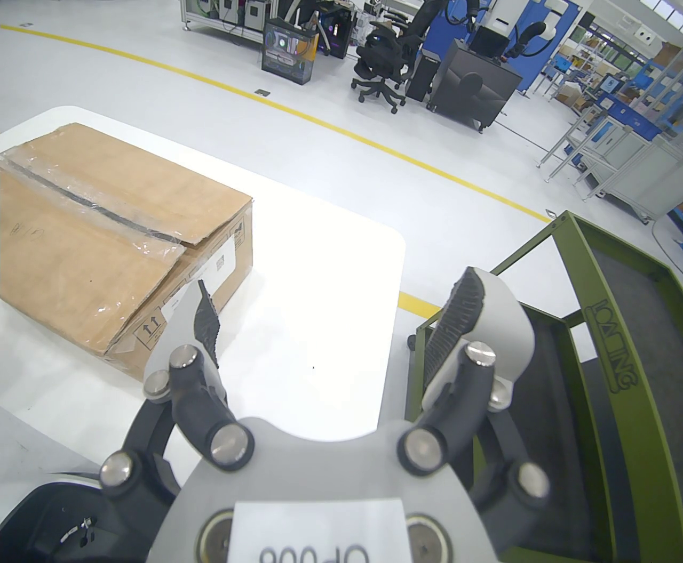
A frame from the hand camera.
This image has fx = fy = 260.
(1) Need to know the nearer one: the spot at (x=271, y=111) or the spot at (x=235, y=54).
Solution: The spot at (x=271, y=111)
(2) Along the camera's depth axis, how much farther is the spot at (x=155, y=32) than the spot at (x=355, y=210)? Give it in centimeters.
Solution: 85 cm
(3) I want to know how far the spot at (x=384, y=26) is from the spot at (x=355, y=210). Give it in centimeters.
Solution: 211 cm
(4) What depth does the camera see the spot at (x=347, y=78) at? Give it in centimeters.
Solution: 287 cm
